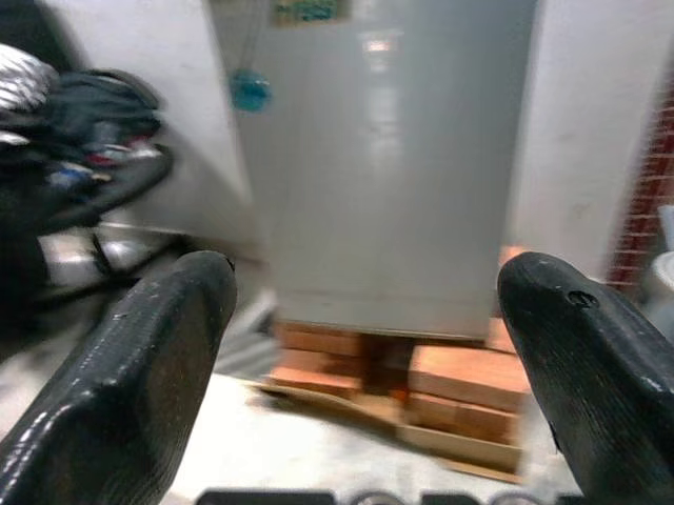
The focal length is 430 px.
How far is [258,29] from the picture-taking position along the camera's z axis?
22.99 inches

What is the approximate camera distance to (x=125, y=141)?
107.4 cm

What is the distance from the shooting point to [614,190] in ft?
3.202

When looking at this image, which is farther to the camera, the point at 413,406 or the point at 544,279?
the point at 413,406

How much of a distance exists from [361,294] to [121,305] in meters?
0.759

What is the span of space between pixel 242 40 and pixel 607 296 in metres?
0.632

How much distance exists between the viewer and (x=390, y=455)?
34.24 inches

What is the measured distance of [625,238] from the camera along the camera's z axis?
3.303ft

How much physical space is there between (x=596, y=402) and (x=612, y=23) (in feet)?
3.374

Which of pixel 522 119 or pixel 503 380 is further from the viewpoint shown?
pixel 503 380

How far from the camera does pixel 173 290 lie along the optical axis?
0.074 meters

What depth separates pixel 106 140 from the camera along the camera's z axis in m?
1.046

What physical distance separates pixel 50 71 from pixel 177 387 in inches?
54.03

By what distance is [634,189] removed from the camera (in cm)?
94.9

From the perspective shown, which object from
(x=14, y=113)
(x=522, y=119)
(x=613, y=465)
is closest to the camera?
(x=613, y=465)

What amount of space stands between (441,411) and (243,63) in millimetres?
712

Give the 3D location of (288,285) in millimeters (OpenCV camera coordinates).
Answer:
(-107, 66, 849)

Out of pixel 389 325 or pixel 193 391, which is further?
pixel 389 325

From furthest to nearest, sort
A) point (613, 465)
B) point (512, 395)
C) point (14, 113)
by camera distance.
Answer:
point (14, 113)
point (512, 395)
point (613, 465)

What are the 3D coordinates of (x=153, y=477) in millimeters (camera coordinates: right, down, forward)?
(-30, 36, 67)

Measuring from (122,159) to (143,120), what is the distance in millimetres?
118

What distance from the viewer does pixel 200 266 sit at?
3.40 inches

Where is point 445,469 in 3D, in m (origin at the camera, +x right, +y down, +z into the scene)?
(0.204, 0.427, 0.837)
